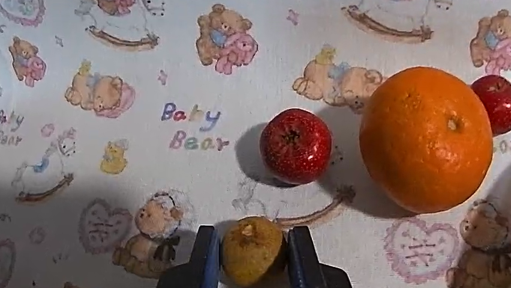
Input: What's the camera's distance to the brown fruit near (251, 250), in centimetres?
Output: I'd estimate 11 centimetres.
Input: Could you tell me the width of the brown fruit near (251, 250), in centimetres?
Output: Maybe 2 centimetres.
